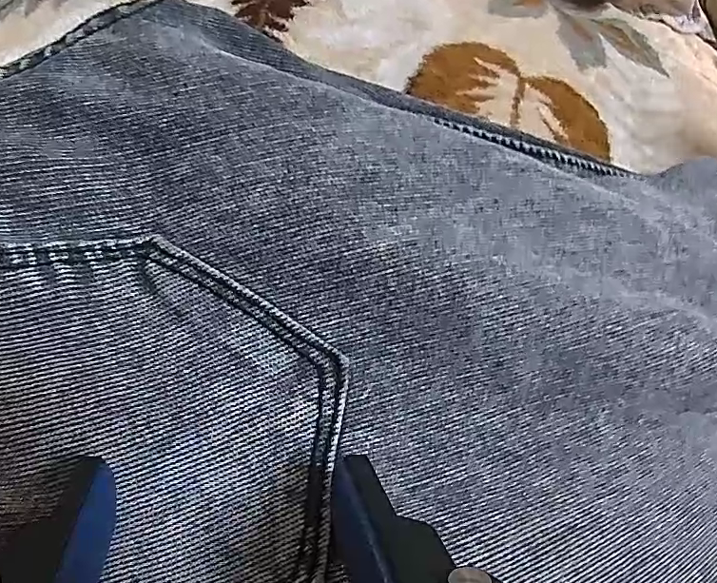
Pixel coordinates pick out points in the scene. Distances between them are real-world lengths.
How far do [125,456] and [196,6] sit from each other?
0.155 m

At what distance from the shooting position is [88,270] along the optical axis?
130mm

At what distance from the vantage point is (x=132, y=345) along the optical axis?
0.126 m

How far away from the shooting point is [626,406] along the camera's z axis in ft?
0.520

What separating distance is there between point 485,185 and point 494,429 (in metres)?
0.082

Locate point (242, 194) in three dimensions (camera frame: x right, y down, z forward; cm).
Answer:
(-3.1, -2.6, 15.6)

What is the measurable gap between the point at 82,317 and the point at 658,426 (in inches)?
6.40

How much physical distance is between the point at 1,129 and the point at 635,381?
20.1 cm

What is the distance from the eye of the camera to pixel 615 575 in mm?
126

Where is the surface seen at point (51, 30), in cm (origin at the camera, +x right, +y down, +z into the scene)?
(-12.3, -11.4, 20.6)

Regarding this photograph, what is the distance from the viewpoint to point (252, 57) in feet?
0.612

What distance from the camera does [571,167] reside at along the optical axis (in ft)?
0.726

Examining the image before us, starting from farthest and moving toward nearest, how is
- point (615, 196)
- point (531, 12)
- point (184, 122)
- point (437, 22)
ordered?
point (531, 12) → point (437, 22) → point (615, 196) → point (184, 122)

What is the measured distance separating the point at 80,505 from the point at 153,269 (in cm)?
6.6

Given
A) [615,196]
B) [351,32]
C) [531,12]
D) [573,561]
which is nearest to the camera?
[573,561]

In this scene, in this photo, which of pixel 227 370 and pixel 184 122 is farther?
pixel 184 122

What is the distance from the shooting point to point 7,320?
116 millimetres

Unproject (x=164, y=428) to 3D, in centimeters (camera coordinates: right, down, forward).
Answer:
(-4.1, 3.0, 12.0)

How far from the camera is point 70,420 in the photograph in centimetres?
11.2

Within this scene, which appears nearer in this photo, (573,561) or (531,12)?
(573,561)

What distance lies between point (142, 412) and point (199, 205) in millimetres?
59

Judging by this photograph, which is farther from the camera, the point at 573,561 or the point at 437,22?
the point at 437,22

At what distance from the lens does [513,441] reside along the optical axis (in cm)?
14.3
